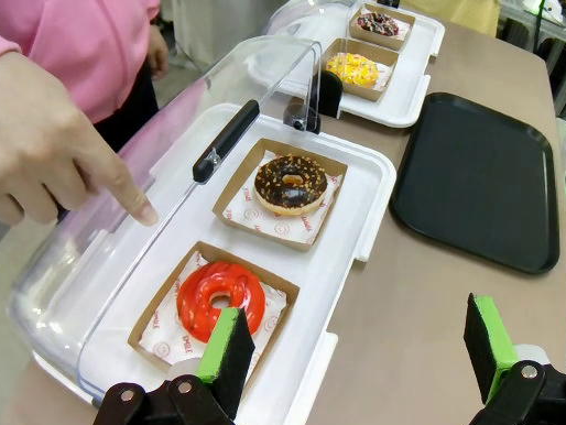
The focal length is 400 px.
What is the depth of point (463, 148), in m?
0.647
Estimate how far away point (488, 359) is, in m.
0.103
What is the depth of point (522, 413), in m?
0.072
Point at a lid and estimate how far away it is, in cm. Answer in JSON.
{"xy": [64, 294], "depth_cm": 24.2}
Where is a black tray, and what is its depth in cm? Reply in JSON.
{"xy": [475, 185], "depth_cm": 59.4}
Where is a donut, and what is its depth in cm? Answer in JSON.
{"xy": [291, 182], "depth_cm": 51.3}
